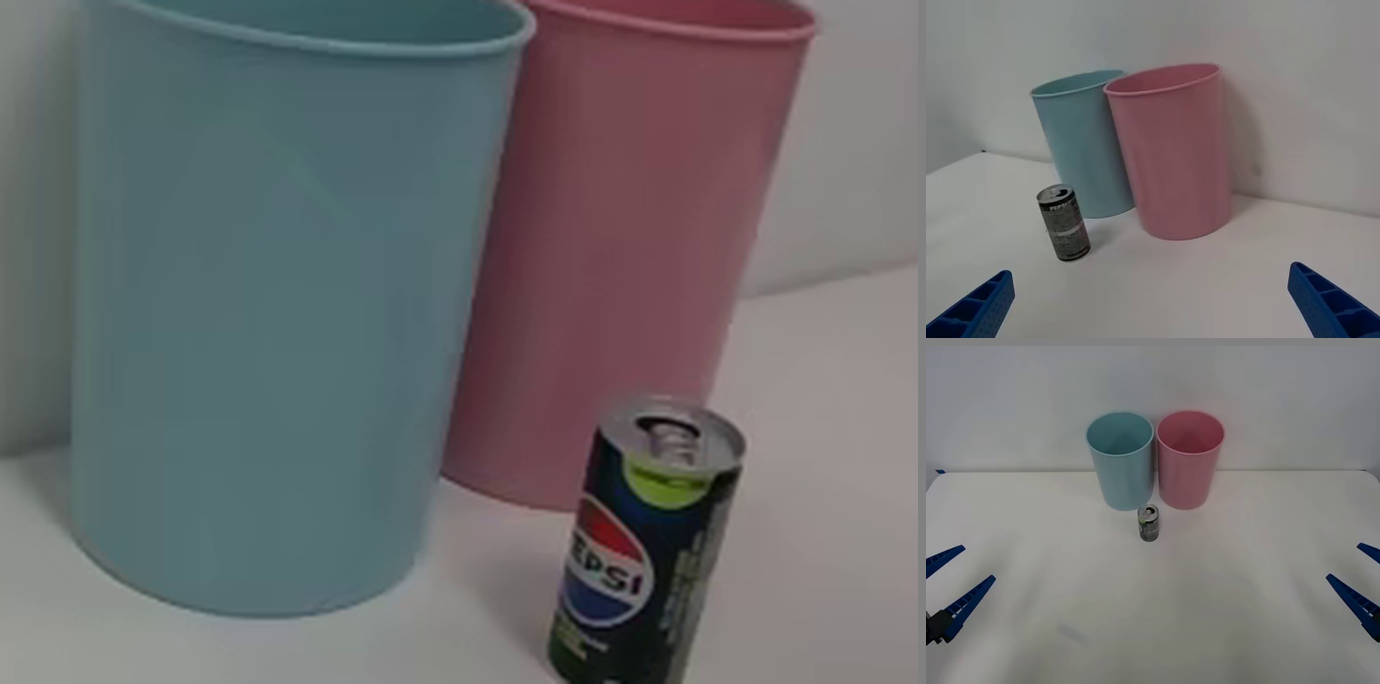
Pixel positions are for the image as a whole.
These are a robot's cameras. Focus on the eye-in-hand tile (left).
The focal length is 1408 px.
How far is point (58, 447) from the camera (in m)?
0.611
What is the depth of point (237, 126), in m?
0.437
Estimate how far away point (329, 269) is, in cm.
46.1
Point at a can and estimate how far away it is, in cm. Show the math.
Pixel: (648, 547)
Edges: (572, 534), (711, 569)
Apparent span = sqrt((711 - 572)^2 + (569 - 534)^2) = 143 px
Actual span: about 4.8 cm
Distance from the camera = focal length * actual span / apparent span = 1408 * 4.8 / 143 = 47.3 cm
